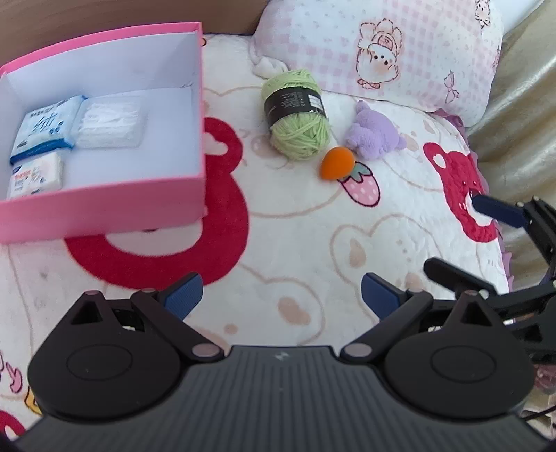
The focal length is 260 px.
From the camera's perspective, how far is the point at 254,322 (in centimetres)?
24.3

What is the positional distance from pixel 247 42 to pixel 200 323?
429mm

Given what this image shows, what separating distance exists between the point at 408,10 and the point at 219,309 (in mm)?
550

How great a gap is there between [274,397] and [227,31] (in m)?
0.479

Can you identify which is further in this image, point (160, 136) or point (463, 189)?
point (463, 189)

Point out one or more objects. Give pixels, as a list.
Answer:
- blue-and-white soft tissue packet (43,127)

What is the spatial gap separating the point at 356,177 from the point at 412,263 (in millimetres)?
145

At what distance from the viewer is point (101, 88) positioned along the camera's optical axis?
257 millimetres

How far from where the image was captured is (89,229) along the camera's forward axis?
7.99 inches

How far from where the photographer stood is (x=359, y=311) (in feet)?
0.912

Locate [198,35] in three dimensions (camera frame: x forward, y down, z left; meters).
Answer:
(0.220, -0.192, 0.088)

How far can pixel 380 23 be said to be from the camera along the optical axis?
324 millimetres

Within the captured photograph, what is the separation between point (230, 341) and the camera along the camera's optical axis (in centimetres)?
22.8

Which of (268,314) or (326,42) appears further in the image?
(326,42)

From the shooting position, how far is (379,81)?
0.395 m

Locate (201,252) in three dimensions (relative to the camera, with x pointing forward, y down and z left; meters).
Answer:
(0.255, 0.039, 0.081)

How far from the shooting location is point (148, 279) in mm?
226

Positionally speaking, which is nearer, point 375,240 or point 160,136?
point 160,136
